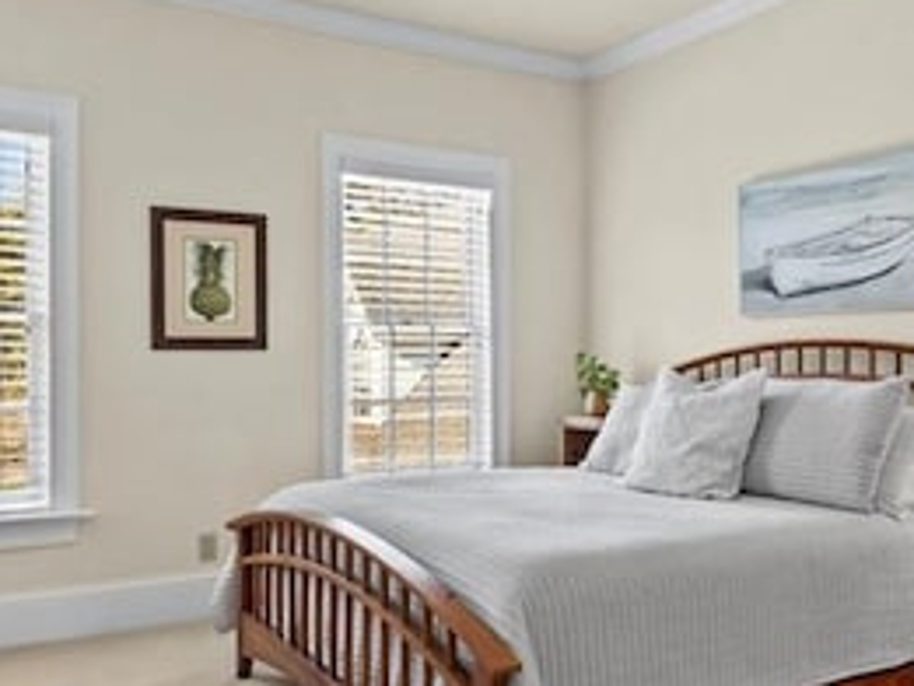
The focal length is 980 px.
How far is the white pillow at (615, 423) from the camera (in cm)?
412.9
